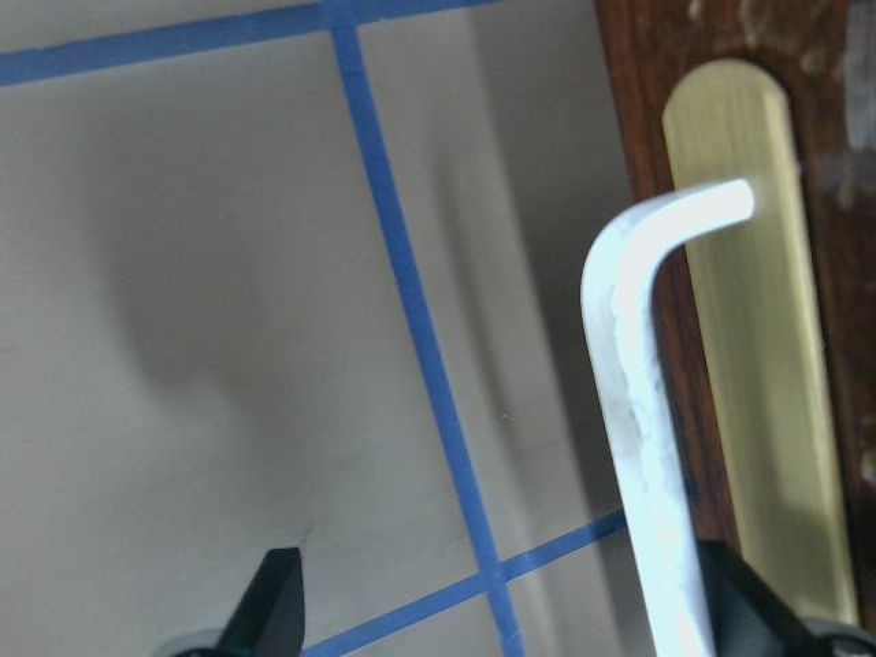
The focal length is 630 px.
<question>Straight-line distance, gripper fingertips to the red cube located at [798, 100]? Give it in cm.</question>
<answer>Not visible</answer>
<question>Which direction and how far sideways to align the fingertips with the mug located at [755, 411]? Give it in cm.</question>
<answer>Not found</answer>
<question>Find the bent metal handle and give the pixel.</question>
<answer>[641, 409]</answer>
